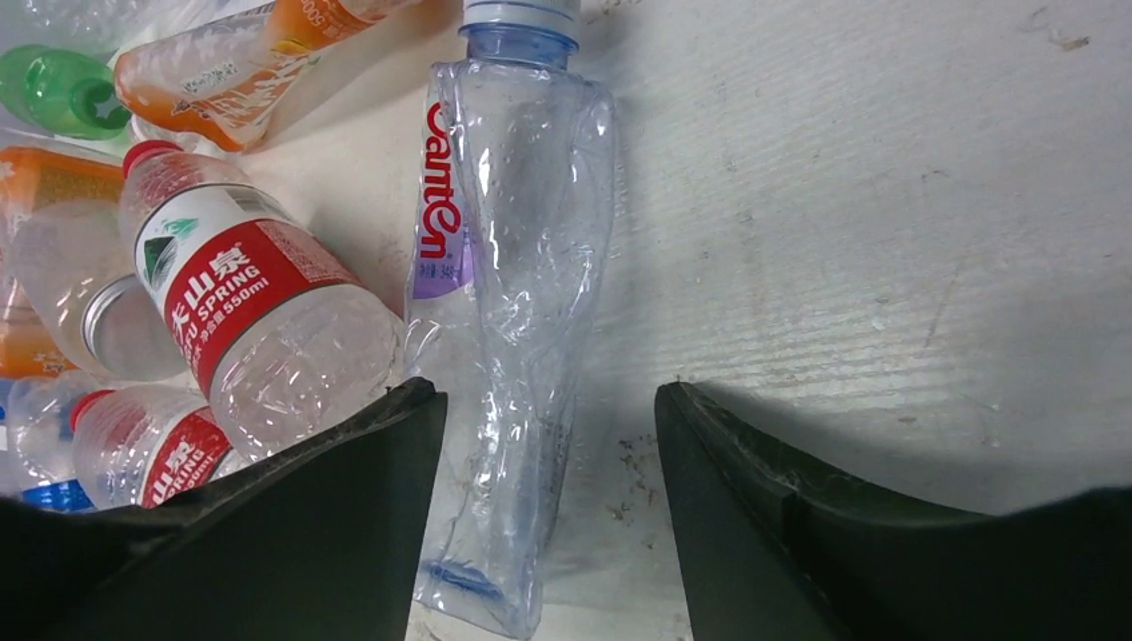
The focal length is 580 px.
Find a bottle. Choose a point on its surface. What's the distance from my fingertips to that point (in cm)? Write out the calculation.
Where the fingertips would meet: pixel (550, 391), depth ~ 14.9 cm
Bottle: pixel (280, 327), depth ~ 17.6 cm
Ahead = object depth - fingertip depth = 17.6 - 14.9 = 2.7 cm
Right of the fingertips ~ -8.3 cm
Down from the fingertips ~ -1.6 cm
Total distance = sqrt(ahead**2 + right**2 + down**2) = sqrt(2.7**2 + (-8.3)**2 + (-1.6)**2) = 8.9 cm
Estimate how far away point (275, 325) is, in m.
0.18
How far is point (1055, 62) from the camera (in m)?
0.11
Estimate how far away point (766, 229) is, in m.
0.14
